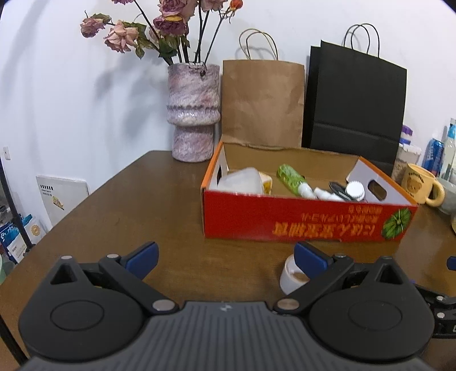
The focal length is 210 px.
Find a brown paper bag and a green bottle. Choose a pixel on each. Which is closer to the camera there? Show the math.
Brown paper bag: pixel (262, 93), depth ~ 46.8 cm
Green bottle: pixel (295, 182), depth ~ 38.8 cm
Compare the depths: 38.8 < 46.8
Closer to the camera: green bottle
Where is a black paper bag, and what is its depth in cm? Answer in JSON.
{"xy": [355, 97], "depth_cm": 39.0}
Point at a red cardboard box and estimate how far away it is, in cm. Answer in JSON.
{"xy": [281, 215], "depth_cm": 24.5}
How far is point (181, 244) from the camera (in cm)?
25.9
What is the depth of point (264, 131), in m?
0.497
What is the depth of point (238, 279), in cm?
21.3
